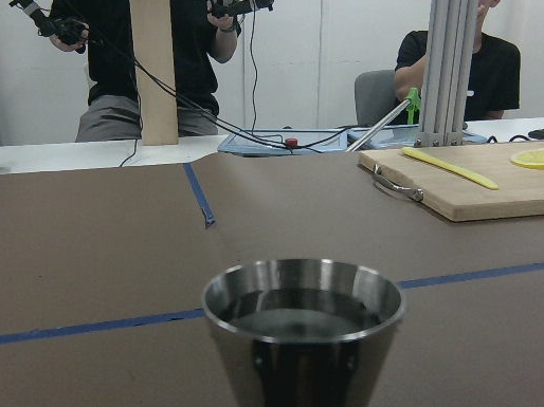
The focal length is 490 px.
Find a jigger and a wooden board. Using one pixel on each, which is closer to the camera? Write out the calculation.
Jigger: at (304, 329), depth ≈ 15.7 cm
Wooden board: at (529, 191), depth ≈ 51.6 cm
Depths: 15.7 < 51.6
Closer: jigger
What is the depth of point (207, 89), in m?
1.65
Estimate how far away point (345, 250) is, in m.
0.42
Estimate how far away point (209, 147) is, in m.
1.26
